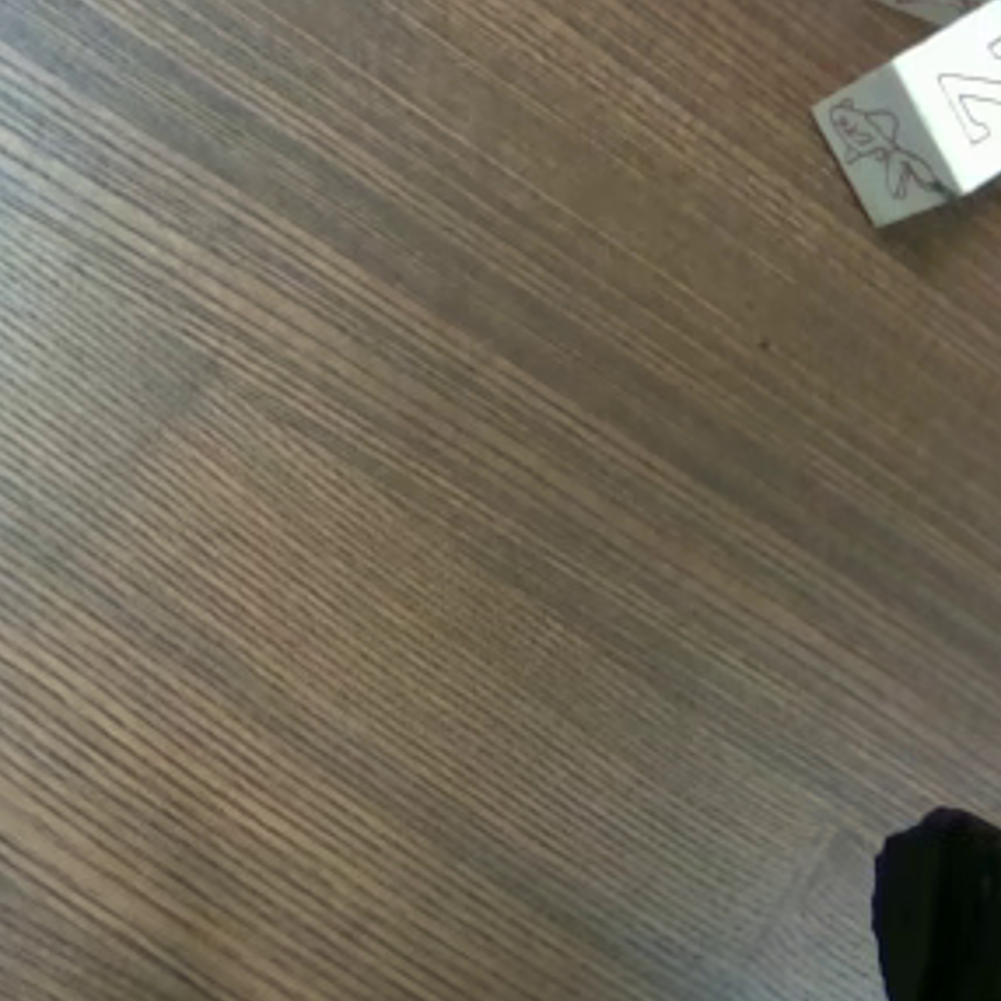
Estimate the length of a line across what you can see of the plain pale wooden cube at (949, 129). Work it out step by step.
Physical size ≈ 3.0 cm
Edges: (906, 54), (981, 184)
Size in the image = √((981 - 906)² + (184 - 54)²) = 150 px
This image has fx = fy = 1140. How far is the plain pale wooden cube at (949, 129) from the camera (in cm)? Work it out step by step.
Distance from the camera = focal length × physical size / size in the image = 1140 × 3.0 / 150 = 22.8 cm
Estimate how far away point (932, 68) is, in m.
0.224
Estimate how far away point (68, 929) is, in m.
0.216
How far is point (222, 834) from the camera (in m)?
0.222
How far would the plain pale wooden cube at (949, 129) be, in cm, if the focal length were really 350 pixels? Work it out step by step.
Distance from the camera = focal length × physical size / size in the image = 350 × 3.0 / 150 = 7.0 cm
